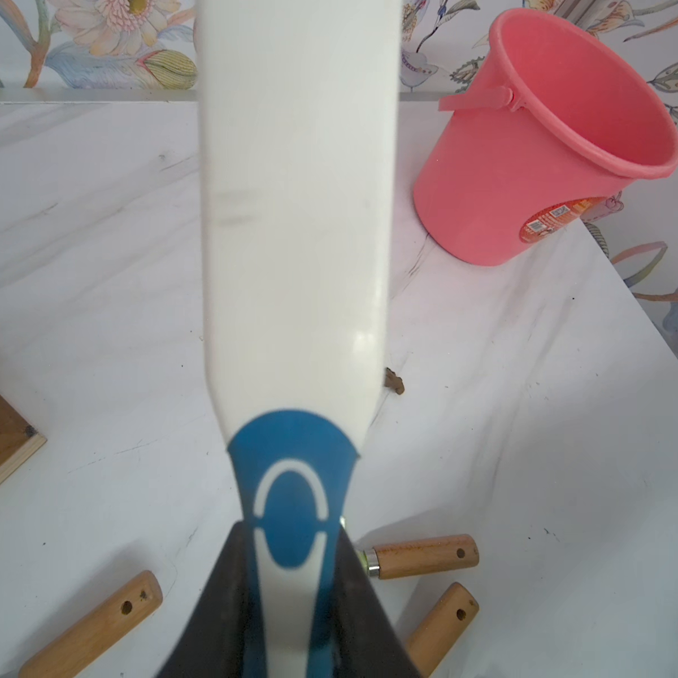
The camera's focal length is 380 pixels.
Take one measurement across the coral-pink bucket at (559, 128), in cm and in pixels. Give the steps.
Actual size ≈ 17.3 cm
Edge pixels: (487, 57), (573, 221)
Size in pixels = √((573 - 487)² + (221 - 57)²) = 185 px
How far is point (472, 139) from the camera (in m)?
0.37
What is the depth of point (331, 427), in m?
0.06
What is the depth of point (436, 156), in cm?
43.8
